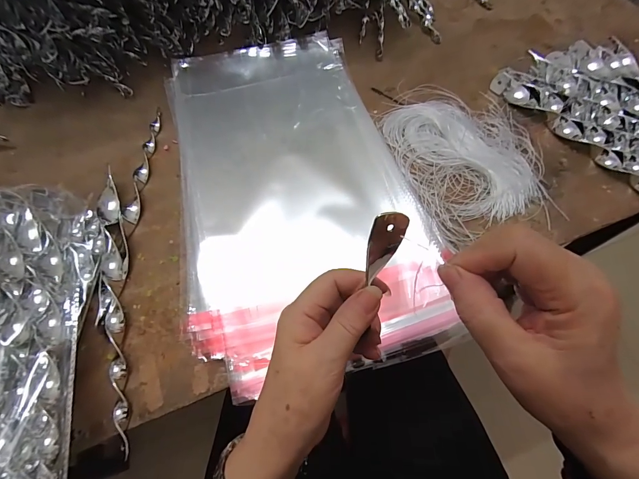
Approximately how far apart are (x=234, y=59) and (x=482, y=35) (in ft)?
1.252

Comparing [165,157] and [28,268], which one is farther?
[165,157]

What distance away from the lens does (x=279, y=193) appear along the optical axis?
369 millimetres

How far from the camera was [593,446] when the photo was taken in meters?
0.171

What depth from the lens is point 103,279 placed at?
322mm

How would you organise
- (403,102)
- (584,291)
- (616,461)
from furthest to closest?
(403,102) → (616,461) → (584,291)

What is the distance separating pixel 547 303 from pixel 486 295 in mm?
26

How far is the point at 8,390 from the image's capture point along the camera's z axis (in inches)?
9.28

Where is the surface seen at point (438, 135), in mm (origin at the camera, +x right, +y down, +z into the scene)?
(147, -128, 409)

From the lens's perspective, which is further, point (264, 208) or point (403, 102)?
point (403, 102)

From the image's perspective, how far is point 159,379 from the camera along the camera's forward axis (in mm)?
296

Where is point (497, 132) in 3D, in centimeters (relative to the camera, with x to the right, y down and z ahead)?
(22.4, -13.5, 41.4)

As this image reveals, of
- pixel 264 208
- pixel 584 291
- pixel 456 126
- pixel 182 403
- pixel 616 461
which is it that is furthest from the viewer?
pixel 456 126

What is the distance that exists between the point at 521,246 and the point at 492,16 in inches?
21.75

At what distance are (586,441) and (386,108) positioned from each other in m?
0.395

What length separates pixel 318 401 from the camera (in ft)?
0.647

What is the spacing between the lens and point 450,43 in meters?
0.504

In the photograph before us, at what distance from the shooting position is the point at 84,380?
0.287 metres

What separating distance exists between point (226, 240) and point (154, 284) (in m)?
0.086

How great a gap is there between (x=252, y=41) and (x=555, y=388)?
1.737 feet

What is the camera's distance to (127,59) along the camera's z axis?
1.582 ft

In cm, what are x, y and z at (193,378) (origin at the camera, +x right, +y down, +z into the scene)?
(-11.3, 12.4, 29.3)
